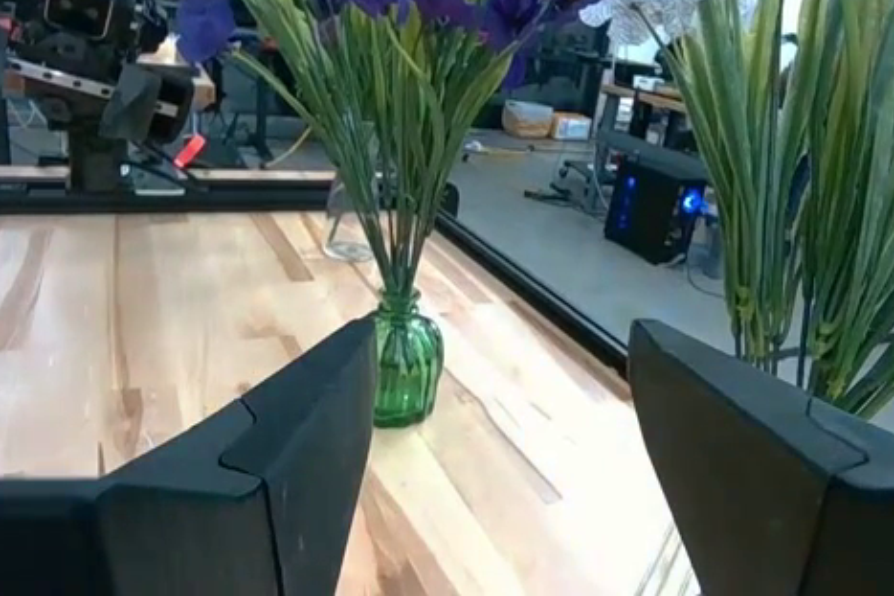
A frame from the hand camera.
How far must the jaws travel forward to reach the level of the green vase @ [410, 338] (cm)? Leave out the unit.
23.8
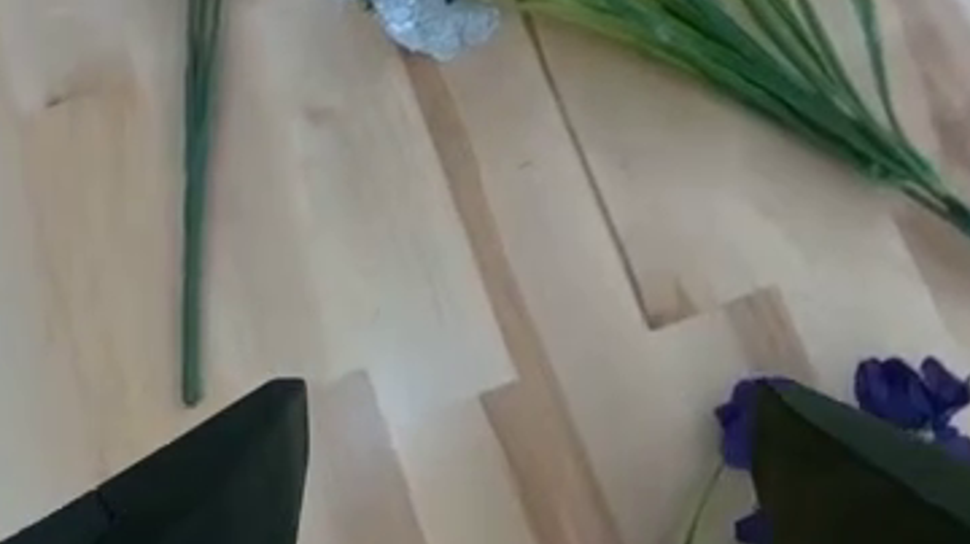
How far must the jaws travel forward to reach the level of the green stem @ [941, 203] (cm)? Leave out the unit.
16.8
